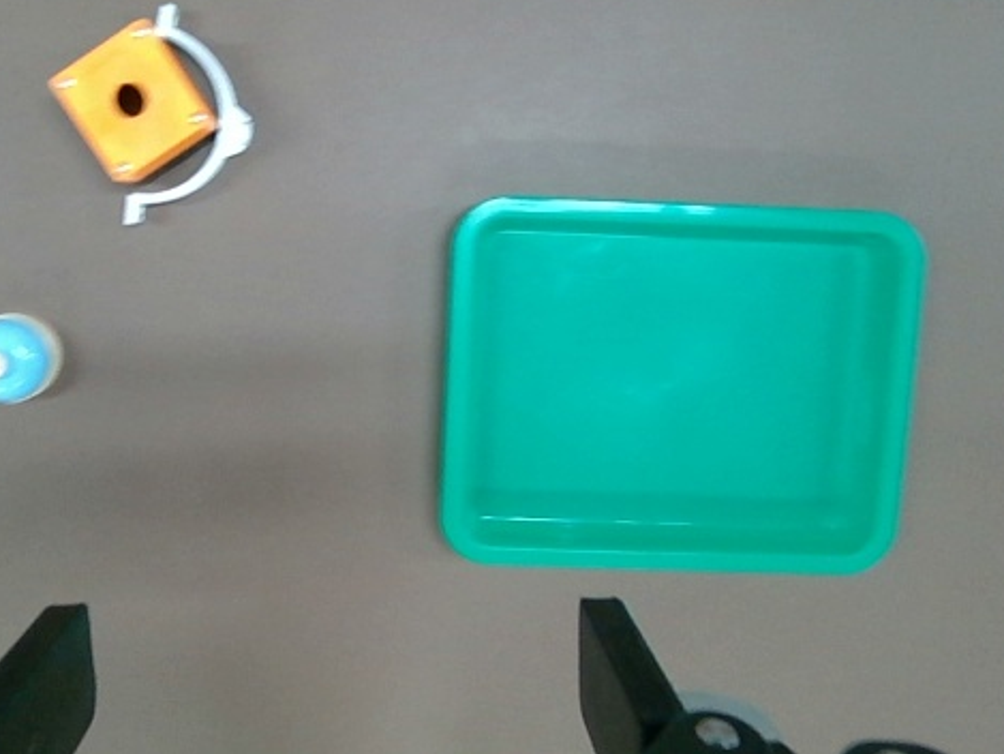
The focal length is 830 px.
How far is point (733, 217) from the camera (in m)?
0.568
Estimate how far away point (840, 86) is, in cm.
58.7
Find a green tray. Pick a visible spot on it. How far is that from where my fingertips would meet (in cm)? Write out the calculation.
Where the fingertips would meet: at (335, 615), depth ≈ 16.4 cm
Green tray: at (681, 375), depth ≈ 60.9 cm
Ahead = object depth - fingertip depth = 60.9 - 16.4 = 44.5 cm
Right of the fingertips ≈ 22.5 cm
Down from the fingertips ≈ -1.4 cm
Straight-line distance = √(ahead² + right² + down²) = √(44.5² + 22.5² + (-1.4)²) = 49.9 cm
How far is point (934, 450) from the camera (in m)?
0.618
